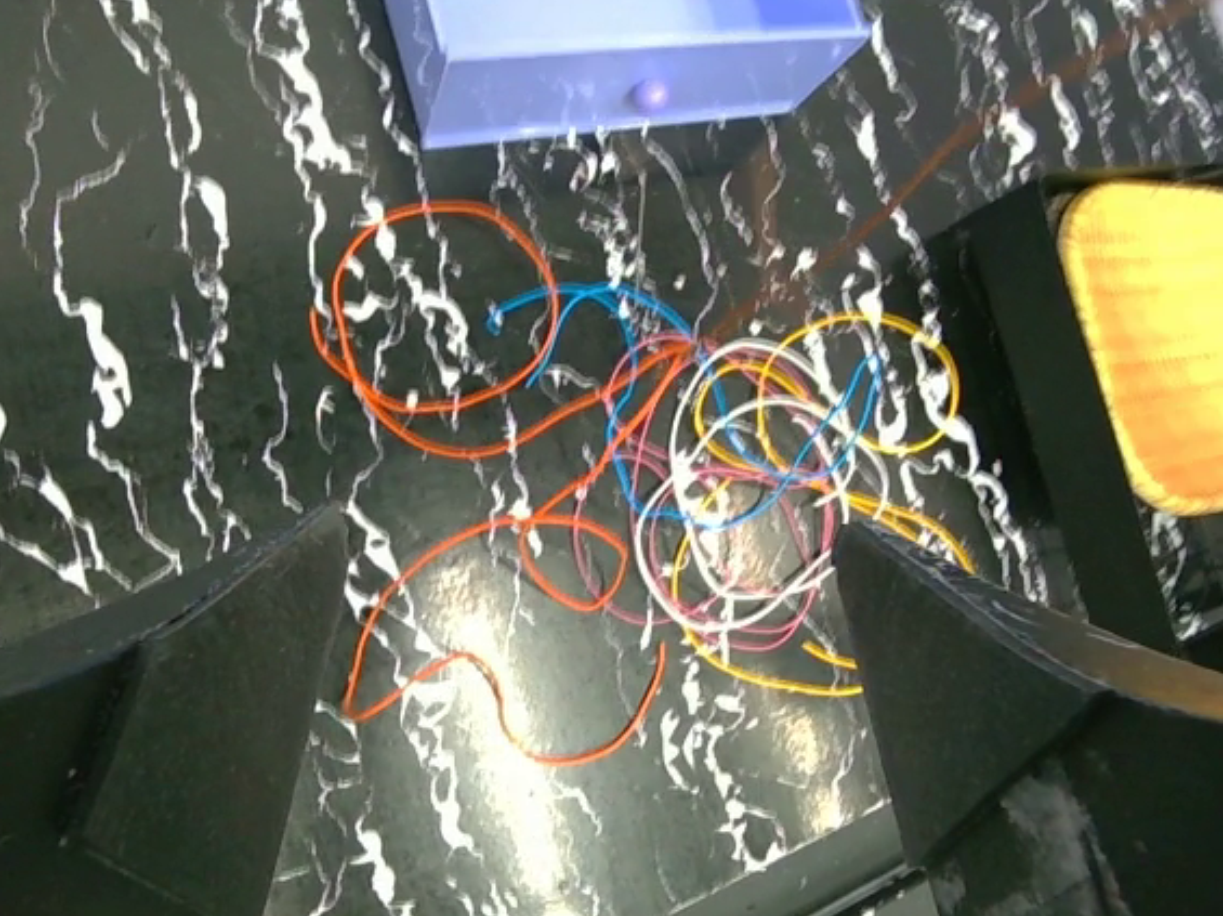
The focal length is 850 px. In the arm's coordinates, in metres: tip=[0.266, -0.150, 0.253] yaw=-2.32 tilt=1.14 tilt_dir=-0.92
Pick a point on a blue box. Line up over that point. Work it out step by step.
Blue box: at (548, 18)
Spot straight below the gripper: (410, 594)
Gap right in the picture ≈ 0.051 m
Gap up in the picture ≈ 0.301 m
Picture right, in the arm's axes = (cos(yaw), sin(yaw)) = (cos(-2.32), sin(-2.32)) = (-0.681, -0.732)
Picture up, in the arm's axes = (-sin(yaw), cos(yaw)) = (0.732, -0.681)
Move = gap right × picture right + gap up × picture up = 0.051 × (-0.681, -0.732) + 0.301 × (0.732, -0.681) = (0.186, -0.242) m
Goal = tip + move = (0.266, -0.150) + (0.186, -0.242) = (0.452, -0.392) m
Length of the move = √(0.186² + (-0.242)²) = 0.305 m
Lined up already (within 0.02 m)? 0.305 ≥ 0.02, so no
